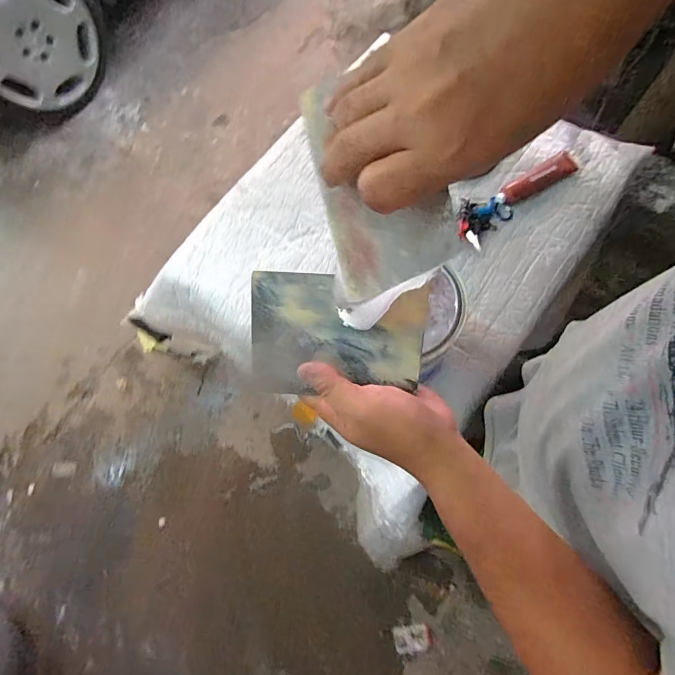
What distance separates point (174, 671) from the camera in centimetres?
130.1

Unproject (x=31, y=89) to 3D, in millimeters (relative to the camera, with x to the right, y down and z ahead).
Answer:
(-1280, -1040, 1778)

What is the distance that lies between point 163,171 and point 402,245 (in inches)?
77.12

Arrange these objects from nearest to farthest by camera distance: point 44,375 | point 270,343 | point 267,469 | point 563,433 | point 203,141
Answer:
point 270,343 → point 563,433 → point 267,469 → point 44,375 → point 203,141

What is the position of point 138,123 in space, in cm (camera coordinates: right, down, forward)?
(-89.6, -96.5, 191.4)

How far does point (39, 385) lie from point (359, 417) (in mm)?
1816

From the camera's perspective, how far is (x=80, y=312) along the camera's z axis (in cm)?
165.8

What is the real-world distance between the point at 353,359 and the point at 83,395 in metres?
1.550

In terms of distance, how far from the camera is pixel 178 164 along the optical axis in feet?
6.258

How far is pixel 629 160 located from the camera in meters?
0.829

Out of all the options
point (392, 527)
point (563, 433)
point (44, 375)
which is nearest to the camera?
point (563, 433)

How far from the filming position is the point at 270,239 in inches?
32.16

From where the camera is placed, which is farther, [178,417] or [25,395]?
[25,395]

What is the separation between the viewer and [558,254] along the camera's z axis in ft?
2.501

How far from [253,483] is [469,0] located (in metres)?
1.383

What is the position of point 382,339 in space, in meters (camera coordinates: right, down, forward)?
(0.036, 0.002, 0.337)

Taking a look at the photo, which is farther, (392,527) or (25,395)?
(25,395)

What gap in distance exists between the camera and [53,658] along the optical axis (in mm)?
1263

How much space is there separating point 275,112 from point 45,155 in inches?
40.84

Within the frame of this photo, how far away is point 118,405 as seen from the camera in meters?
1.559

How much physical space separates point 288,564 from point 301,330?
1340mm

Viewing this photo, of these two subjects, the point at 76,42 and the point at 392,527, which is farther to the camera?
the point at 76,42

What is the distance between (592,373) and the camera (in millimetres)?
359
